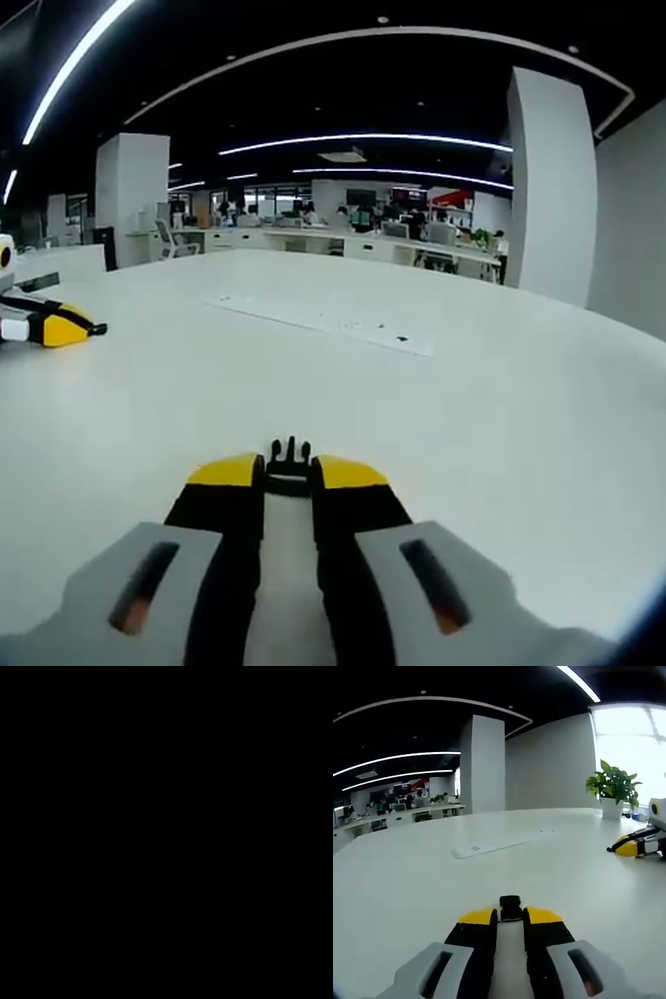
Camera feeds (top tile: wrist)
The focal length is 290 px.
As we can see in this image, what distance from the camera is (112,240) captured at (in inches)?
130.98

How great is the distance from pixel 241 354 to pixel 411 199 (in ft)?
18.206

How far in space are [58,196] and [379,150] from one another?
6231 millimetres

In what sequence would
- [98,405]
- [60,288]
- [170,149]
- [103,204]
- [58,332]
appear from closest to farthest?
[98,405] → [58,332] → [60,288] → [103,204] → [170,149]

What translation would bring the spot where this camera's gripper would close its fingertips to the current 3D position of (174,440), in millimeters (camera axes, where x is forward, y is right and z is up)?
(4, -75, -4)

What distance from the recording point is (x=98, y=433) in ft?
0.389

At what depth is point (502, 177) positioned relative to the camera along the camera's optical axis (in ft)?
14.060

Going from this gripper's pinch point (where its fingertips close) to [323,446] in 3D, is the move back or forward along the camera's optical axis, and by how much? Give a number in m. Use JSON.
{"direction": "forward", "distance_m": 0.021}

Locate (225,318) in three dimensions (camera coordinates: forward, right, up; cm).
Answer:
(33.3, -12.8, 1.8)

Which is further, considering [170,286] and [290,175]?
[290,175]

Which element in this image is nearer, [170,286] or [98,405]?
[98,405]

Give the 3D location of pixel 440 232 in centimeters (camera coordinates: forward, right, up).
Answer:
(301.6, 124.7, 111.7)

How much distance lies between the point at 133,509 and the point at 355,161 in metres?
5.785

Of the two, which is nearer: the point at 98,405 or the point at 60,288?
the point at 98,405

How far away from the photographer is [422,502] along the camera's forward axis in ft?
0.381

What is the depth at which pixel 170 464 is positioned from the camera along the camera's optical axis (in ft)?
0.380

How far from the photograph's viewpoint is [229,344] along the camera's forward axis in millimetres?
260

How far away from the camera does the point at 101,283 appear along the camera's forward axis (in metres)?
0.471

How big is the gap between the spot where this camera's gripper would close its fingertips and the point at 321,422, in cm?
4.2

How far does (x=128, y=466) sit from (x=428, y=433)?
0.169 metres

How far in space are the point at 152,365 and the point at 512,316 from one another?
57.1 cm

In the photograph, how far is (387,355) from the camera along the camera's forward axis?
0.910 feet

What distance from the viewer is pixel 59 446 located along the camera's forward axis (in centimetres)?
9.7

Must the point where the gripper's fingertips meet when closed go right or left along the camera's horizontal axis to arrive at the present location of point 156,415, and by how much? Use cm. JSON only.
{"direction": "left", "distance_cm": 9.6}

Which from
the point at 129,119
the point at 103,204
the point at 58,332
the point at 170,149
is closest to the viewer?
the point at 58,332

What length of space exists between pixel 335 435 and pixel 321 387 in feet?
0.174

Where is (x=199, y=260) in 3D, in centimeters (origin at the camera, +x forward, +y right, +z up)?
(76.4, -37.8, 21.4)
